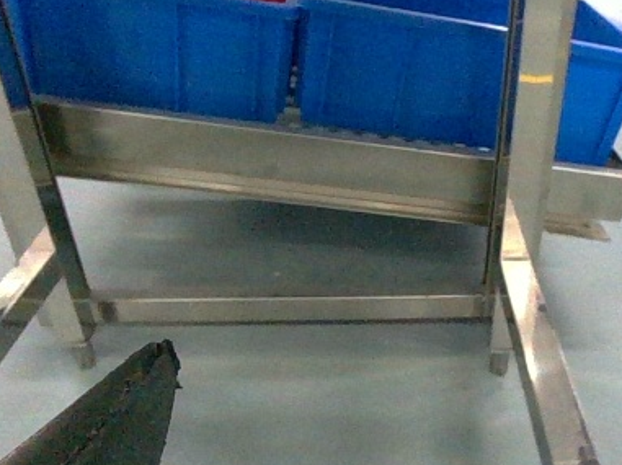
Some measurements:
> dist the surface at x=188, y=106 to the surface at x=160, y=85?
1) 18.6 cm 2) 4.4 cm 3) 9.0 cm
2) 4.4 cm
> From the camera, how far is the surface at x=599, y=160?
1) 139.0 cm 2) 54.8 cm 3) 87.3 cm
3) 87.3 cm
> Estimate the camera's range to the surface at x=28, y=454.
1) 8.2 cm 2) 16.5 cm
1) 8.2 cm
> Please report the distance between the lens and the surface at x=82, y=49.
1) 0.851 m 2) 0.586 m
1) 0.851 m
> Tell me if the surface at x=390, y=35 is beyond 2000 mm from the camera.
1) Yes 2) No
2) No
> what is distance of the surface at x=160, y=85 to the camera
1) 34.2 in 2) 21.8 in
1) 34.2 in
